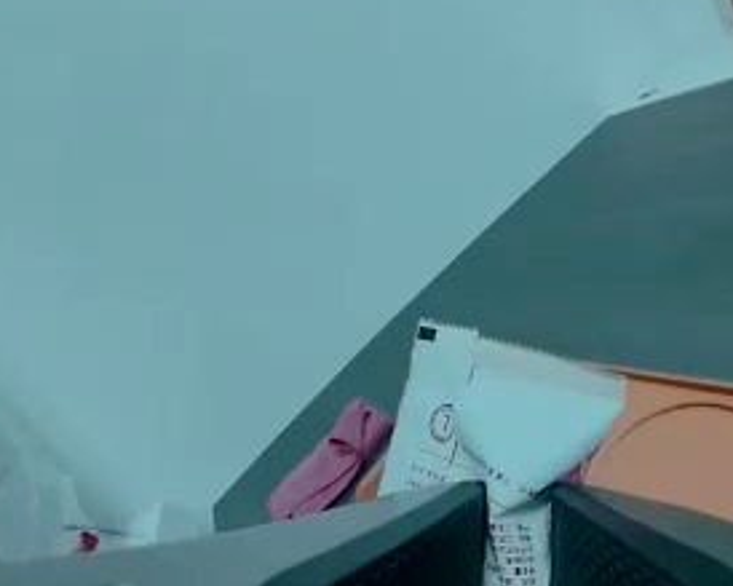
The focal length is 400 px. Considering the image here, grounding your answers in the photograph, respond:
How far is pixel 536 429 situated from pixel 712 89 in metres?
0.84

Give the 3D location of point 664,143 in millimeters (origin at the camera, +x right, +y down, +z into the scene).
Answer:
(442, -243, 486)

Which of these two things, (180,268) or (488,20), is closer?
(180,268)

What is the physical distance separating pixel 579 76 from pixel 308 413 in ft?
2.94

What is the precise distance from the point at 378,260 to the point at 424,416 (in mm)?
530

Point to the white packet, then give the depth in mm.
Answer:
(504, 426), 103 mm

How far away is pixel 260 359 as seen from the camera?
596 mm

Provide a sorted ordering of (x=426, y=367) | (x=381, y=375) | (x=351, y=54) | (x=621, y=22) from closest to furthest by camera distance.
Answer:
(x=426, y=367) < (x=381, y=375) < (x=351, y=54) < (x=621, y=22)

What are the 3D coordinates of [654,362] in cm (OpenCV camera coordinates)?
(19.3, 5.1, 22.8)

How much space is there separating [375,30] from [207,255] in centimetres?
43.8

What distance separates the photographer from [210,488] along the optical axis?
0.57m

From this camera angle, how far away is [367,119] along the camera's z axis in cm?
63.3

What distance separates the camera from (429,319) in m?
0.56

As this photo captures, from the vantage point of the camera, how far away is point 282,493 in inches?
16.46

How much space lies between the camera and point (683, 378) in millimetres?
130

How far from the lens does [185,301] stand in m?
0.56

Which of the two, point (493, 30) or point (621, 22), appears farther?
point (621, 22)

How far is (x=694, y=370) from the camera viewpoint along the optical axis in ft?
0.64
